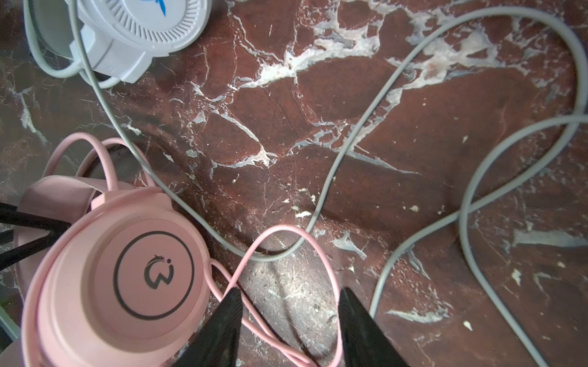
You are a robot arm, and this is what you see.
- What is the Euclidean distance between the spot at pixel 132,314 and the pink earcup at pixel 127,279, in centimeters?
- My estimate is 1.8 centimeters.
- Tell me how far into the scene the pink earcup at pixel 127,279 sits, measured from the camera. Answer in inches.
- 4.7 inches or so.
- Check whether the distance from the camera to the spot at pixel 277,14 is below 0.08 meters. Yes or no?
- no
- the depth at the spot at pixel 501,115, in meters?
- Maybe 0.126 meters.
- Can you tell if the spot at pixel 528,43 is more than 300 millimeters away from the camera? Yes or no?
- no
